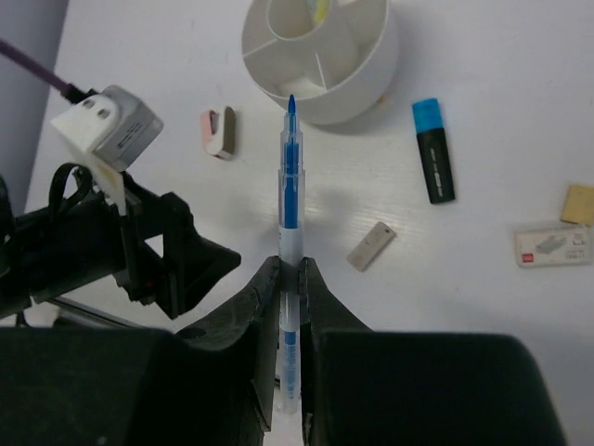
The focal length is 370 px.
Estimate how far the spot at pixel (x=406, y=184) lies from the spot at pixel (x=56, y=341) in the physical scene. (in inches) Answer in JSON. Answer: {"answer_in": 14.6}
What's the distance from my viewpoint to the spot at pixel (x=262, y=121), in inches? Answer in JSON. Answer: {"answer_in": 17.9}
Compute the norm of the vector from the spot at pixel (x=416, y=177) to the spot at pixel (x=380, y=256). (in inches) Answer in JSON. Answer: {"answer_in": 3.5}
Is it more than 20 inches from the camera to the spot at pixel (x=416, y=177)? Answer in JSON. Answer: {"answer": false}
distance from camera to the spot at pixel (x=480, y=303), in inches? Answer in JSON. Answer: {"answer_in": 13.3}
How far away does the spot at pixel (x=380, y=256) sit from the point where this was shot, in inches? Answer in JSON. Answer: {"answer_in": 14.9}
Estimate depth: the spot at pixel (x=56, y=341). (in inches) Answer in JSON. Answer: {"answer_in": 1.3}
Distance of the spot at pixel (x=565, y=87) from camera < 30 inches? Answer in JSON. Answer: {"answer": true}
